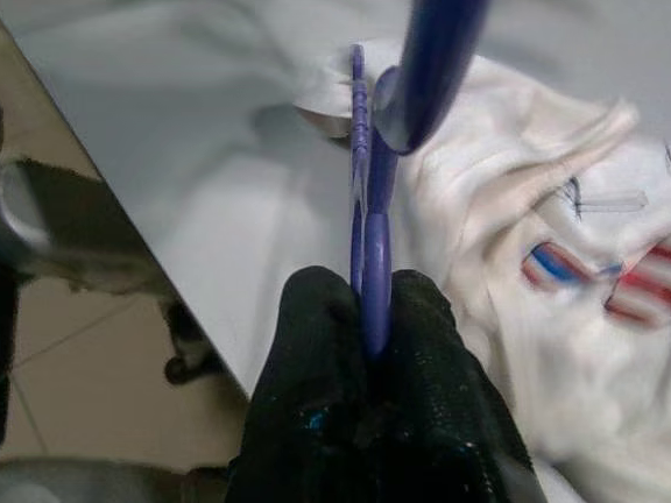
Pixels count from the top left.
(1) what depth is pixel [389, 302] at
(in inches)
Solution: 3.0 inches
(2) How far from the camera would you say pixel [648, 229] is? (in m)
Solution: 0.235 metres
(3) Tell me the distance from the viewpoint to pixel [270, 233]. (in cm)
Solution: 24.6 centimetres
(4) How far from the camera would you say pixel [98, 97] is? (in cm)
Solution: 27.9 centimetres
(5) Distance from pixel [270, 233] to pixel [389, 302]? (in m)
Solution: 0.175 metres
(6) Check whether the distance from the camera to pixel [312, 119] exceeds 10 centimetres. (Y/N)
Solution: Y
